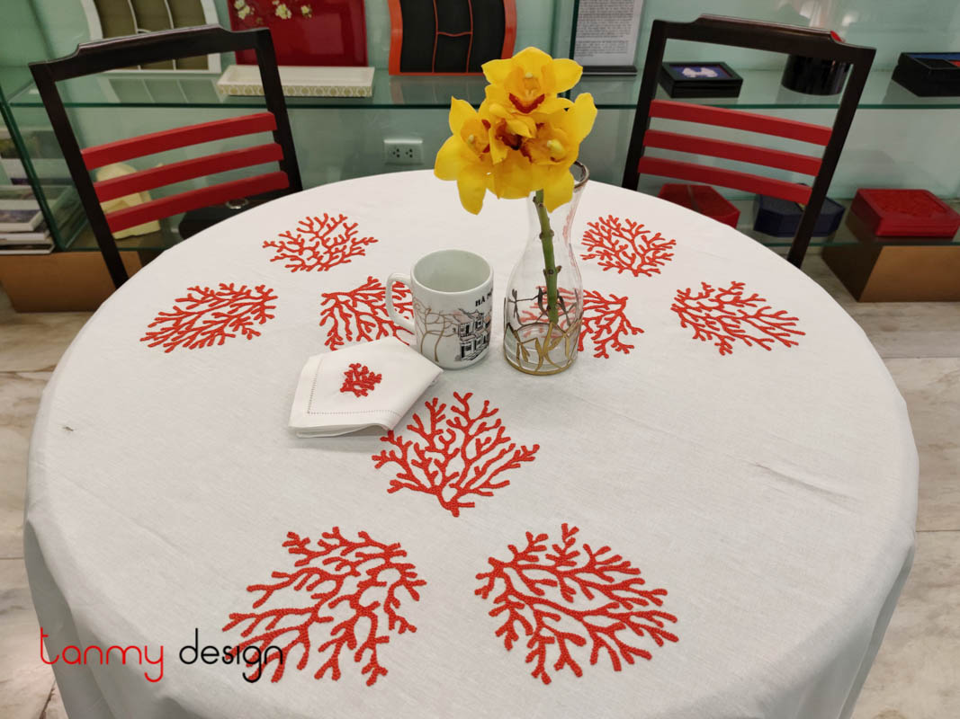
- Give the depth of the blue lacquer box @ (791,215) relative to the camera. Report lengths in millimetres. Just the number.
= 1628
- Need depth of the folded white napkin @ (359,387) from the camera. Report lengths in millimetres. Just the number.
= 787
- I'd like the distance from the camera to the red box on shelf @ (701,201). Report lengths in millimetres. Just the number.
= 1625
- Please report the distance between the lens and the white ceramic mug. Report lengths in millimetres. Just the number.
= 776
- Which is closer to the camera if you compare the glass vase @ (545,288) and the spot at pixel (89,595)?
= spot at pixel (89,595)
- Which one is closer up, the spot at pixel (871,165) or the spot at pixel (745,616)?
= spot at pixel (745,616)
